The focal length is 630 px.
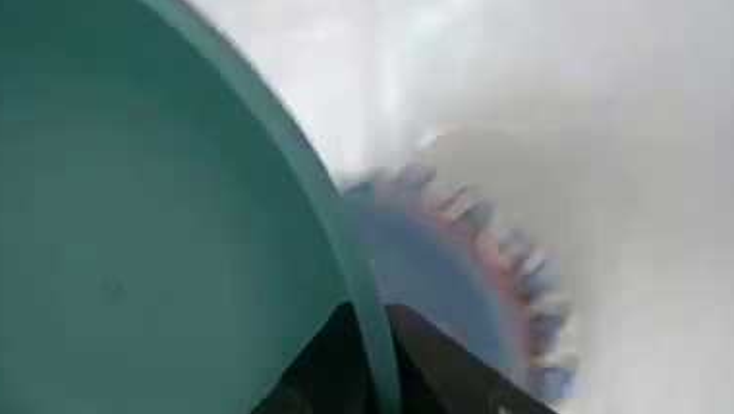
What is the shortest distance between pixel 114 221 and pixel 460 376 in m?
0.084

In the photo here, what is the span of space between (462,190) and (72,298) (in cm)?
26.6

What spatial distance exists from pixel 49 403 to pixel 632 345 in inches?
11.93

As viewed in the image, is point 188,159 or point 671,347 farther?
point 671,347

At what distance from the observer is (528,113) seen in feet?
1.173

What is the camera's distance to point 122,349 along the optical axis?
134 mm

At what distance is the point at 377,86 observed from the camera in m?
0.382

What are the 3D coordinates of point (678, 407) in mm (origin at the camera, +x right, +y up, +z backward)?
(165, -107, -342)

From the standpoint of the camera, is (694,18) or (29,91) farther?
(694,18)

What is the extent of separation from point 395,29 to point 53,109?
11.10 inches

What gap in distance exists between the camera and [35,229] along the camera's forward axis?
130 millimetres

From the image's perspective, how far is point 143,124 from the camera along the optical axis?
0.119 metres

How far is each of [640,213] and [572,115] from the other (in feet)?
0.208

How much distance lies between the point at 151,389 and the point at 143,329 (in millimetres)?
14

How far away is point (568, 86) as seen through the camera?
351 millimetres

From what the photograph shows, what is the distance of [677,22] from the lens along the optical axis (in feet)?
1.104

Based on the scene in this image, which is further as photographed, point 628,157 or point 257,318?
point 628,157

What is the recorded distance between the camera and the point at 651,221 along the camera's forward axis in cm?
34.2

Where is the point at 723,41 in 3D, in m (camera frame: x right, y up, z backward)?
(0.179, 0.083, -0.331)

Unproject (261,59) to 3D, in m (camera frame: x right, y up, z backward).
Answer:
(-0.069, 0.096, -0.405)

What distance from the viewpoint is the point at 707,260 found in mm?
335
